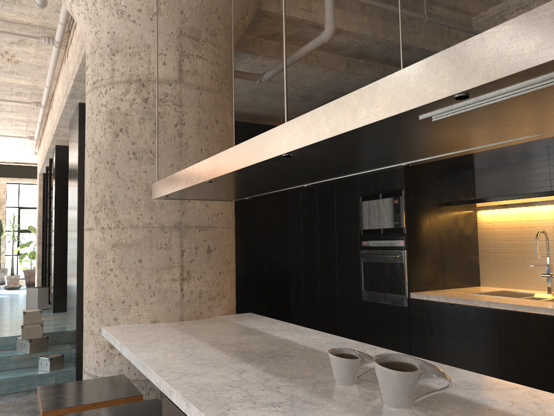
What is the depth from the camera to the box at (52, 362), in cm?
510.0
